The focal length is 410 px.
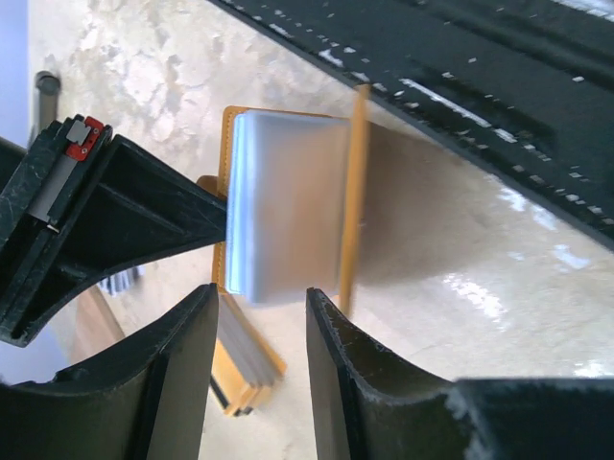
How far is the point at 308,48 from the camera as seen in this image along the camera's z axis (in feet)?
0.792

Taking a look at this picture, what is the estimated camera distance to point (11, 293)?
0.158m

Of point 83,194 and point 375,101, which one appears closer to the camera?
point 83,194

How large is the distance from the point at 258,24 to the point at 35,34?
48.1 cm

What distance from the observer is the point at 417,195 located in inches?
8.46

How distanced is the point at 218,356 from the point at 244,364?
24 millimetres

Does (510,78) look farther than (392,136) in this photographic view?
No

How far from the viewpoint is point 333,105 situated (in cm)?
24.1

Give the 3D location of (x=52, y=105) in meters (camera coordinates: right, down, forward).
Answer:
(-0.347, -0.169, 0.538)

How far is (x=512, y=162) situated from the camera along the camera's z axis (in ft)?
0.590

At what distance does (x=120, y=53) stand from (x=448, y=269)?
1.227 ft

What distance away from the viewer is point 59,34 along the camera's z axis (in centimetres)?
49.7

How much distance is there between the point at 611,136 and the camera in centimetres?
15.6

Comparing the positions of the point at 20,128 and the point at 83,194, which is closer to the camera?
the point at 83,194

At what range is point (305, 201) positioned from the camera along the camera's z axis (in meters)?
0.197

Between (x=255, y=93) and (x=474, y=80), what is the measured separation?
0.149 m

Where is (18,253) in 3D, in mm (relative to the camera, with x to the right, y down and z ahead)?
(-121, 10, 164)
